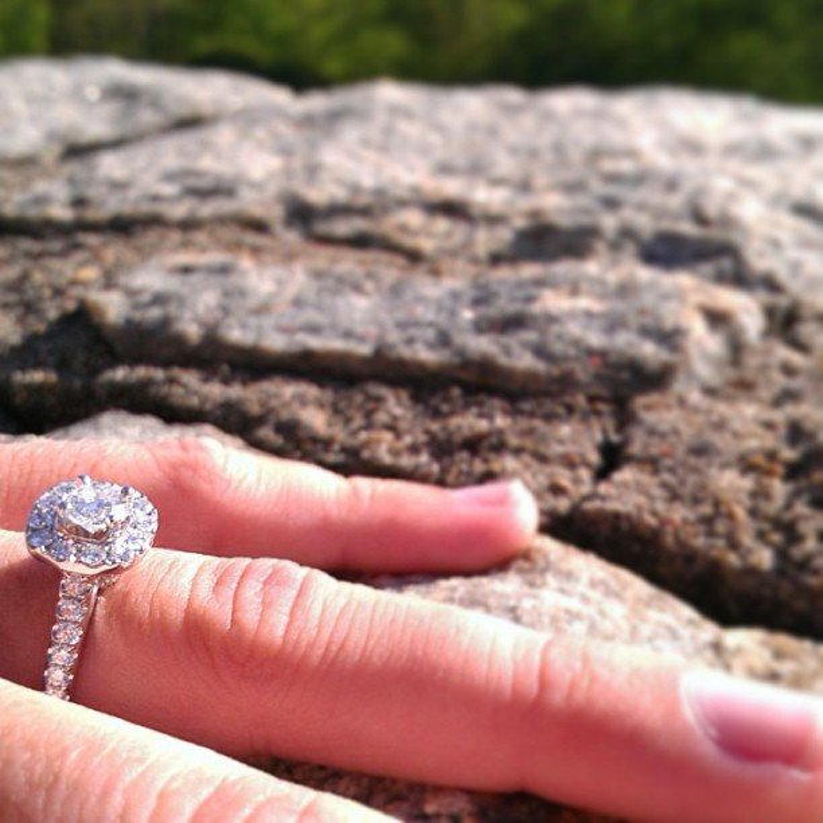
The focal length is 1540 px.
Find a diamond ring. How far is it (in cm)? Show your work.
Location: (85, 556)
Opposite edges: (50, 693), (104, 483)
Span in pixels = sqrt((104 - 50)^2 + (693 - 483)^2) = 217 px
True span: about 2.1 cm
Distance from the camera = focal length * true span / span in pixels = 1540 * 2.1 / 217 = 14.9 cm
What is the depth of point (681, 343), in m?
0.20
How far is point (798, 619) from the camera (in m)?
0.18
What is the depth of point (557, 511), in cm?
18.4
